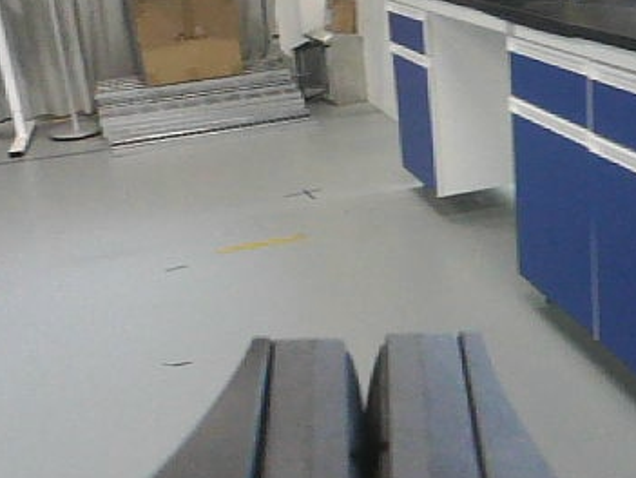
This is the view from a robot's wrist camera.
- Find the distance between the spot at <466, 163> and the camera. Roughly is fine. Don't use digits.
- two hundred eighty-two centimetres
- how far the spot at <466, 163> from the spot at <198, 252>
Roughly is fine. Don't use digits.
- eighty-nine centimetres
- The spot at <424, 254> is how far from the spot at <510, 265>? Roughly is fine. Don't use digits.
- twenty-six centimetres
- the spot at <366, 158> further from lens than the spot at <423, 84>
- yep
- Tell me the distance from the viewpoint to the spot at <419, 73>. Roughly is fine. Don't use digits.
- two hundred seventy-nine centimetres
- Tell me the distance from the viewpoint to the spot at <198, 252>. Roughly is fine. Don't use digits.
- two hundred eighty-three centimetres
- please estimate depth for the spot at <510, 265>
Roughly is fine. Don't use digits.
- two hundred fifty centimetres
